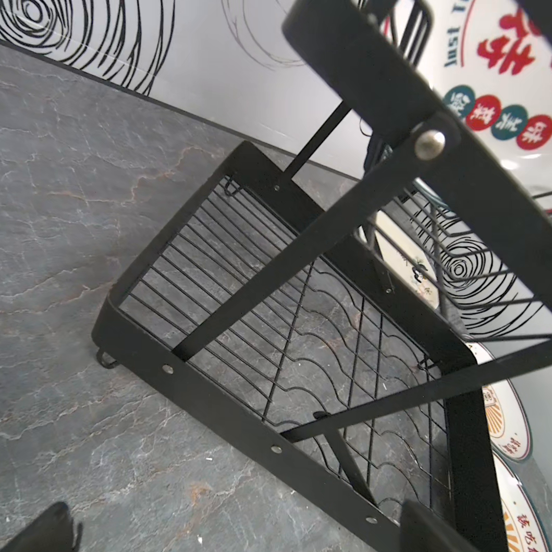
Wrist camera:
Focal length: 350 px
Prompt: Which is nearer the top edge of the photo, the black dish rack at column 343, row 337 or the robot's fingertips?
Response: the black dish rack at column 343, row 337

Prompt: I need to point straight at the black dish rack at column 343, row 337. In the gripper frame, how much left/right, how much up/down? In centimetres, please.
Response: 12.9 right, 12.0 down

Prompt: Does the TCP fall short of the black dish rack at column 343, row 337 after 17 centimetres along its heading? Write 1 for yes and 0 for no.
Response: 1

